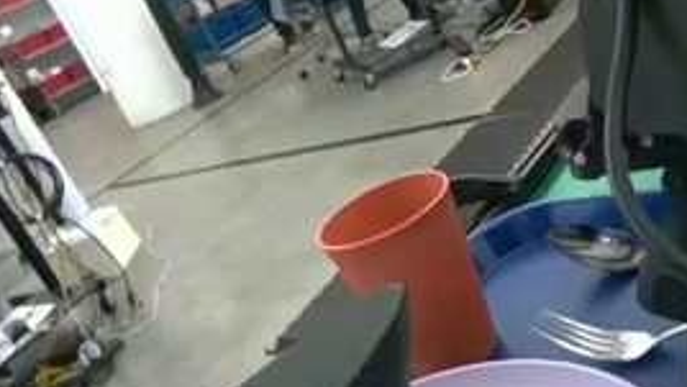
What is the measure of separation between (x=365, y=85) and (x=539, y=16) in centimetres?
102.0

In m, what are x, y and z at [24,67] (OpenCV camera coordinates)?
(-2.028, -0.817, 5.721)

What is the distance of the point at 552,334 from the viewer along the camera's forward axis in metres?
0.491

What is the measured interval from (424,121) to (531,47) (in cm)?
69.7

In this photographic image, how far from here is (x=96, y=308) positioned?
3.327 meters

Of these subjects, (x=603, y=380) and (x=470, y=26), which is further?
(x=470, y=26)

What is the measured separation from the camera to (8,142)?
3.324m

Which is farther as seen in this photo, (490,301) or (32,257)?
(32,257)

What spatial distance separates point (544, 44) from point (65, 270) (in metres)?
2.271

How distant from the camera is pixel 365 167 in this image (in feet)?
11.712

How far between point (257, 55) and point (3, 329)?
296.8 centimetres

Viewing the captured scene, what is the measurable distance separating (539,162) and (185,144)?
15.088 feet

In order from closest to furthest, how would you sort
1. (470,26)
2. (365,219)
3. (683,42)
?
(683,42), (365,219), (470,26)

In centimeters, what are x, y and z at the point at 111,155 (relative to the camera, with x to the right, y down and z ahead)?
(-146.0, -25.1, 563.1)

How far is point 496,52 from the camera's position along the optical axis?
4015 millimetres

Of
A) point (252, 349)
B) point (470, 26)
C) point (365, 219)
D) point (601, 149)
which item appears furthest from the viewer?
point (470, 26)

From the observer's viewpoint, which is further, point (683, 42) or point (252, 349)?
point (252, 349)

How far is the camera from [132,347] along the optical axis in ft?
9.993

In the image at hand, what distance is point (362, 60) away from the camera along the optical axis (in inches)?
182.77

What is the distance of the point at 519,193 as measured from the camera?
25.83 inches

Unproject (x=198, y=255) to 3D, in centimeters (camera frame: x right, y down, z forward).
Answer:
(-57.6, 25.1, 355.1)

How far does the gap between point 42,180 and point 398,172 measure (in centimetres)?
139.0

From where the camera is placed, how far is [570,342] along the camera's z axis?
47.6 cm
